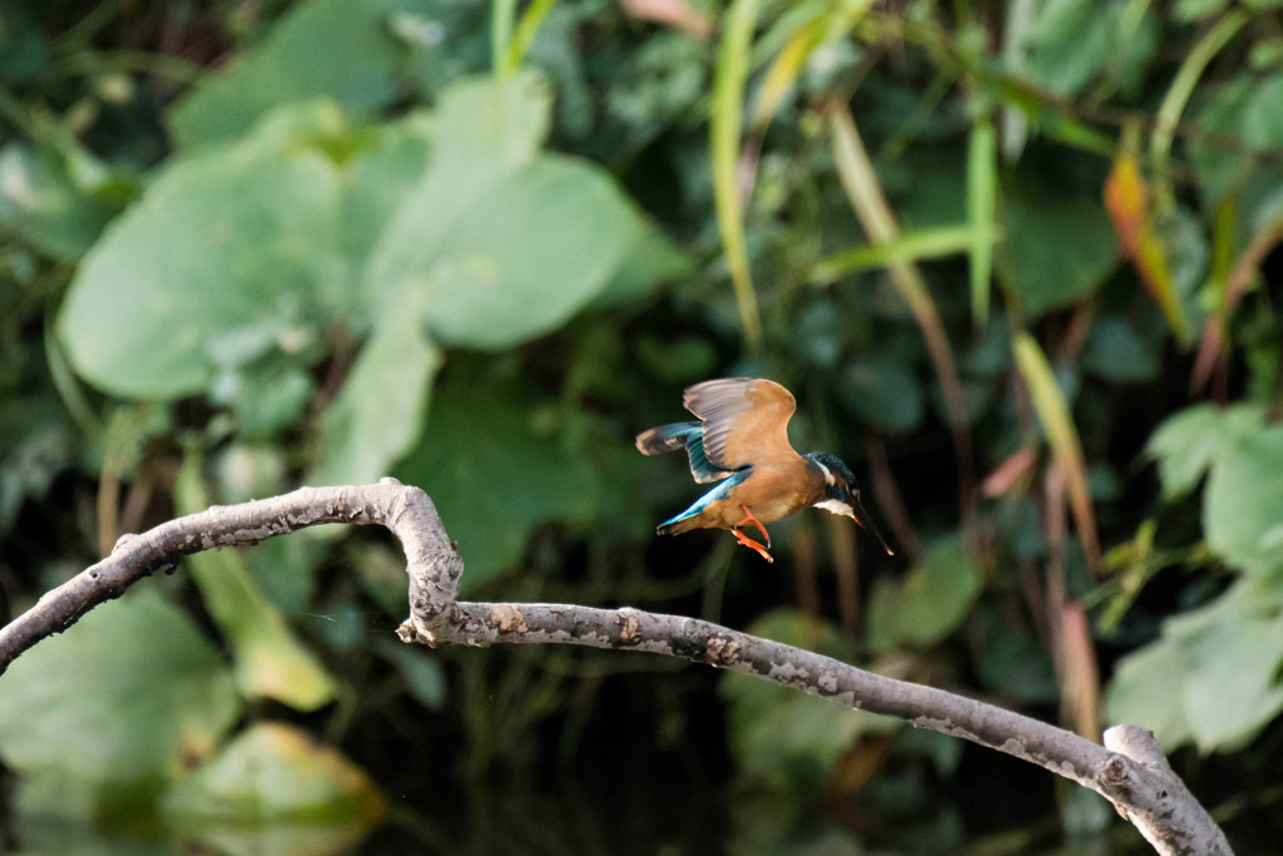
1. In this picture, how far from the camera is the point at (194, 534) in meters? Just the number.
1.32
2. From the camera's point of view, is the kingfisher or the point at (711, 648) farther away?
point at (711, 648)
3. From this vantage point, how far off is the point at (737, 648) in meters? Just the number.
1.28
4. Depth to the point at (474, 624), please. I need it in meters. Just the number.
1.24
